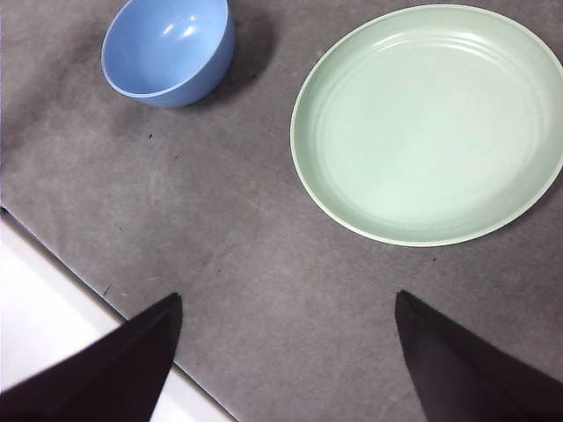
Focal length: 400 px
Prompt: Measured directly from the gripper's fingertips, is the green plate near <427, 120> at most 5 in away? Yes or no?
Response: no

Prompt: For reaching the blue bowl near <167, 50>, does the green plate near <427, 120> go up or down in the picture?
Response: up

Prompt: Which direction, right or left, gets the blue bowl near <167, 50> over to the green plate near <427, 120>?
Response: right

